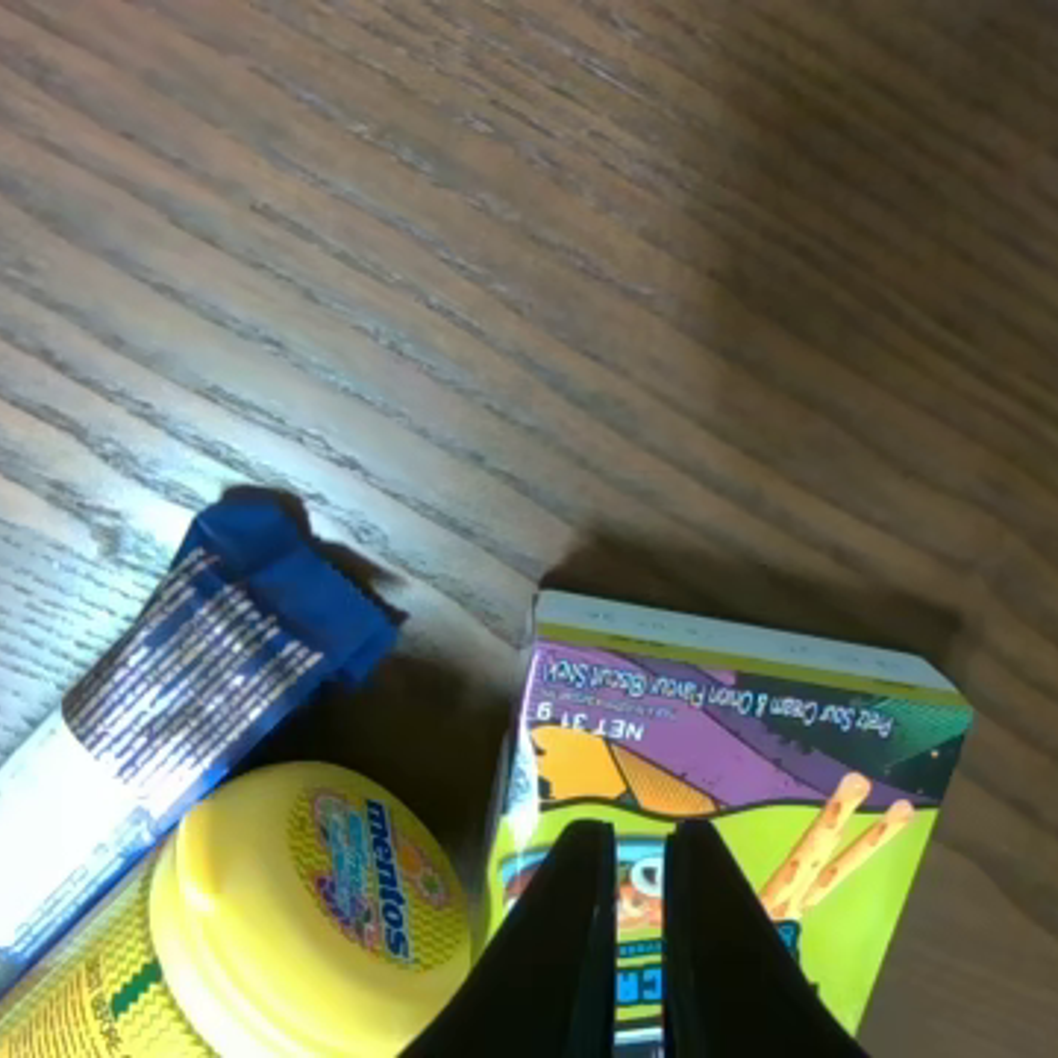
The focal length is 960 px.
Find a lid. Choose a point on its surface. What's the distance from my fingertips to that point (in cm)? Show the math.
Where the fingertips would meet: pixel (625, 868), depth ≈ 9.5 cm
Lid: pixel (310, 909), depth ≈ 14.6 cm
Forward = object depth - fingertip depth = 14.6 - 9.5 = 5.1 cm
Right of the fingertips ≈ -4.9 cm
Down from the fingertips ≈ 2.5 cm
Distance = √(forward² + right² + down²) = √(5.1² + (-4.9)² + 2.5²) = 7.5 cm
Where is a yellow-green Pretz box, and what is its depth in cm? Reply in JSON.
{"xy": [753, 730], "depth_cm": 16.4}
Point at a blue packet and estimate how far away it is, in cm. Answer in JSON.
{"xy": [257, 630], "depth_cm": 16.2}
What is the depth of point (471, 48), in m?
0.154
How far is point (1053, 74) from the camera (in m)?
0.162
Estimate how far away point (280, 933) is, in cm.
14.2
